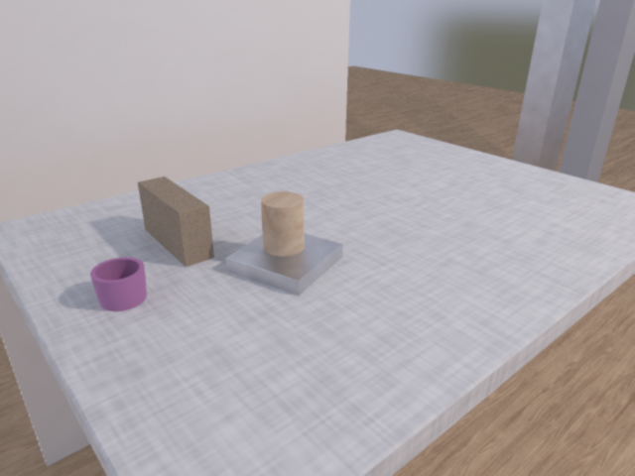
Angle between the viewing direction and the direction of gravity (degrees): 63
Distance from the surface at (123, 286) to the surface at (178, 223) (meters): 0.10
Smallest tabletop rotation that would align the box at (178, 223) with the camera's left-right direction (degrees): 51
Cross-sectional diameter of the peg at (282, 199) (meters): 0.05
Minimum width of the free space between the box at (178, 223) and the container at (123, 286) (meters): 0.05
